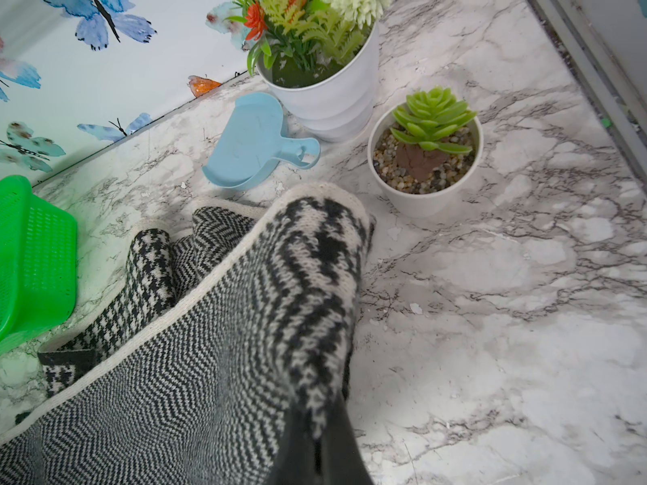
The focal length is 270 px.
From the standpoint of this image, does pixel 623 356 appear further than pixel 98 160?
No

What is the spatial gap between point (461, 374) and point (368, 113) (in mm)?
282

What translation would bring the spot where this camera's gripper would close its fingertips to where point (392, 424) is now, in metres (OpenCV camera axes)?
(0.071, 0.117, 0.176)

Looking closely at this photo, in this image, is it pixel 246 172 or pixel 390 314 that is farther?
pixel 246 172

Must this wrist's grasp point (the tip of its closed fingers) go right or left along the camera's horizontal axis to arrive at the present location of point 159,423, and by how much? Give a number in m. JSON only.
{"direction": "left", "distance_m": 0.173}

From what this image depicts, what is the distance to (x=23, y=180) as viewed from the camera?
1.360 feet

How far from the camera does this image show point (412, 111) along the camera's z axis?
22.8 cm

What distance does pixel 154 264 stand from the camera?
332 millimetres

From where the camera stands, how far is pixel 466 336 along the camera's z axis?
271mm

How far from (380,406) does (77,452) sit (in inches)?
14.89

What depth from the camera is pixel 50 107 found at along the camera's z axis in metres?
0.457

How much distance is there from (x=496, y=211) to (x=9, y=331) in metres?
0.632

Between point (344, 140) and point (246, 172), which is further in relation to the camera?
point (246, 172)

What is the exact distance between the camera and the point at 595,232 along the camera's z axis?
0.856 ft

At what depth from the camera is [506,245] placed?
0.914ft

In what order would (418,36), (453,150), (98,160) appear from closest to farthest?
(453,150) < (418,36) < (98,160)

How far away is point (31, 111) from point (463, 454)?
790 mm

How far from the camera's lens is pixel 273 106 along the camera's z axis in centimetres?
39.5

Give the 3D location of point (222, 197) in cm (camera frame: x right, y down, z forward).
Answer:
(-15.4, -6.4, 40.1)

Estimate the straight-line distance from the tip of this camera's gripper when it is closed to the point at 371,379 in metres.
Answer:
0.214

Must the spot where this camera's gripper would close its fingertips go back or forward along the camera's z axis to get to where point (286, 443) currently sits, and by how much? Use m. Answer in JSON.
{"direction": "back", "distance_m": 0.029}

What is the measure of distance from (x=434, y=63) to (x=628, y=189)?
232 millimetres

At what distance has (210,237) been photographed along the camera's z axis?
336 millimetres

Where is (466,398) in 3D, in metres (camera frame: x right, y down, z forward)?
(0.132, 0.135, 0.260)

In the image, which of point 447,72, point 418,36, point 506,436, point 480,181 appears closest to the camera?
point 506,436

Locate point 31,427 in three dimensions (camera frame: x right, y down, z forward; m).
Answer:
(-0.398, 0.233, 0.346)
